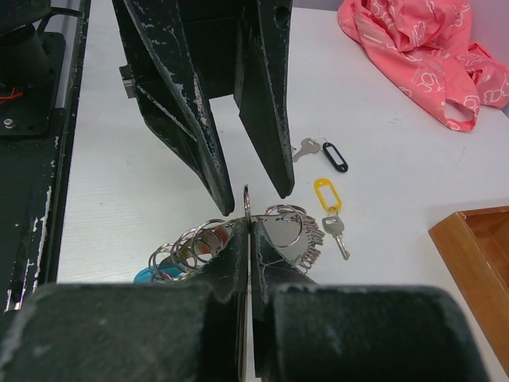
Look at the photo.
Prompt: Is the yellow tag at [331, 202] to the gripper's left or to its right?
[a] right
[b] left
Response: a

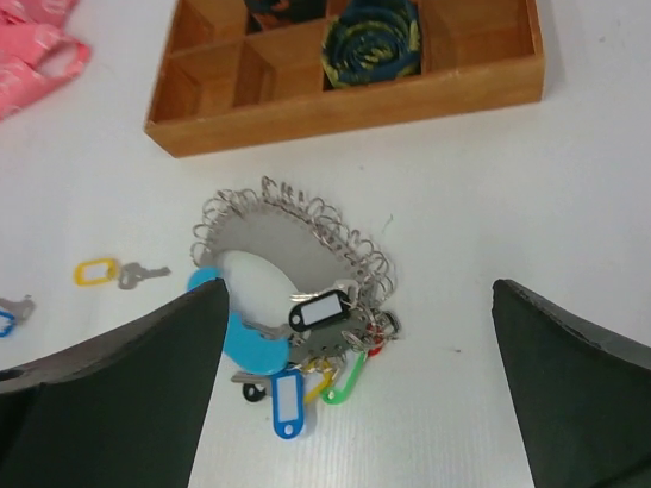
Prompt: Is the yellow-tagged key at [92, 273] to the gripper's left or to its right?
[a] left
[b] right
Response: a

